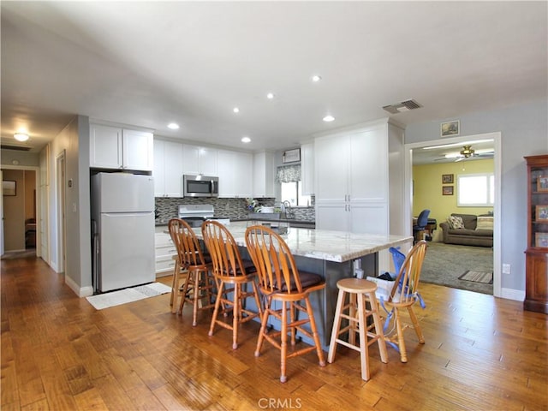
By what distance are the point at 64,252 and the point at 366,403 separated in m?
5.03

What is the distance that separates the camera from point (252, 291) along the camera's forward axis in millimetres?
2898

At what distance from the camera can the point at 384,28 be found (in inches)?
74.2

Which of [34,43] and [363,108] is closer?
[34,43]

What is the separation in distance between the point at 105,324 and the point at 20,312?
3.91 ft

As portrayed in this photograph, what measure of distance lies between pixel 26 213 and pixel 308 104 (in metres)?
8.59

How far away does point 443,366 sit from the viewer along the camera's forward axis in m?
2.05

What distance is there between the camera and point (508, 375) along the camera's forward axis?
1.94m

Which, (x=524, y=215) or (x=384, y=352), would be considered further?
(x=524, y=215)

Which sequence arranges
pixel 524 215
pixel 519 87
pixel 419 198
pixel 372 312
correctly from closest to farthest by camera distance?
pixel 372 312
pixel 519 87
pixel 524 215
pixel 419 198

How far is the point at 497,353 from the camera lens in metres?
2.22

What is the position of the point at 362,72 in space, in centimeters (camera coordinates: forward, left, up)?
(251, -78, 116)

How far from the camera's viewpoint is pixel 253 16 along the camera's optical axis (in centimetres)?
175

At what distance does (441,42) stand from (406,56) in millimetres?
248

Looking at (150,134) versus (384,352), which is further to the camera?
(150,134)

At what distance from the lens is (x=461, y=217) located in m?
8.17

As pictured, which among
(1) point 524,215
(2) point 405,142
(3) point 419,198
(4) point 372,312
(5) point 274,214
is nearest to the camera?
(4) point 372,312

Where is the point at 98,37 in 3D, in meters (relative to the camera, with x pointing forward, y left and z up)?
(1.94, 1.19, 1.14)

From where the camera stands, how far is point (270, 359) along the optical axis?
2.15m

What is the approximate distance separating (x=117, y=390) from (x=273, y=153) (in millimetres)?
5045

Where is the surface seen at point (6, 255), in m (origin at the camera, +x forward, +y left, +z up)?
(6.71, 6.24, -1.17)

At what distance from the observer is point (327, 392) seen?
1760mm

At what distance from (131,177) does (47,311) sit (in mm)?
1858
